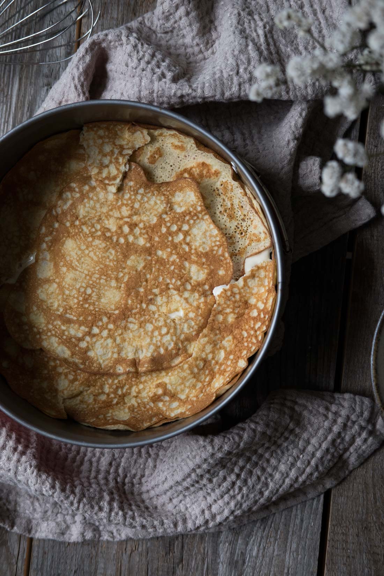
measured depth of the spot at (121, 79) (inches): 23
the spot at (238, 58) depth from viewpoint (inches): 22
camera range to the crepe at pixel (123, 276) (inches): 23
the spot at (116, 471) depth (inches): 24
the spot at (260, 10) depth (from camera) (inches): 23
